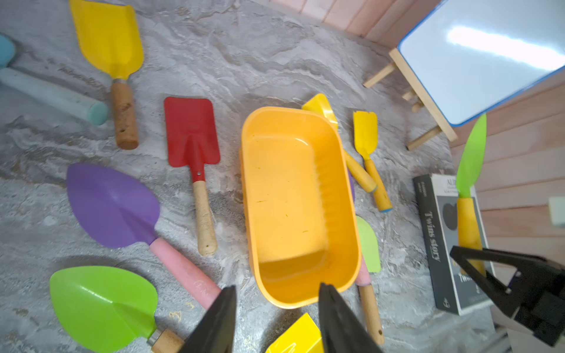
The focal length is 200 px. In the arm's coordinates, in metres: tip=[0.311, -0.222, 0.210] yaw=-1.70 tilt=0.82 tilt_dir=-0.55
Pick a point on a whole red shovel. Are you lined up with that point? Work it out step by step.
Whole red shovel: pixel (191, 135)
Where the gripper would land if it went straight down: (218, 256)
Error right in the picture ≈ -0.049 m
Error up in the picture ≈ 0.155 m
Picture right, in the arm's axes = (cos(yaw), sin(yaw)) = (cos(-1.70), sin(-1.70)) = (-0.129, -0.992)
Picture up, in the arm's axes = (-sin(yaw), cos(yaw)) = (0.992, -0.129)
Move = error right · picture right + error up · picture up = -0.049 · (-0.129, -0.992) + 0.155 · (0.992, -0.129) = (0.160, 0.029) m
Target = tip + move = (0.311, -0.222) + (0.160, 0.029) = (0.471, -0.193) m
Distance to move = √(0.160² + 0.029²) = 0.163 m
Lined up (within 0.02 m)? 0.163 ≥ 0.02, so no
